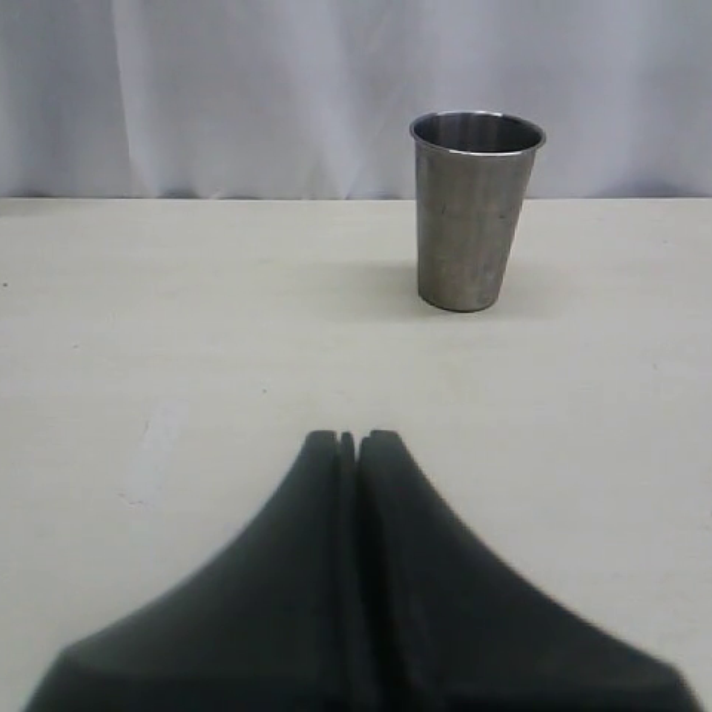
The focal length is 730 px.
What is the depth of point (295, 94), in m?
0.60
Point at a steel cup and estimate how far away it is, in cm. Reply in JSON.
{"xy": [473, 208], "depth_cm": 46.3}
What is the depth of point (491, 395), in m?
0.43
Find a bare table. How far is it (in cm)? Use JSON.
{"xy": [665, 447], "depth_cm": 39.7}
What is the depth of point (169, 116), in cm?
60.0
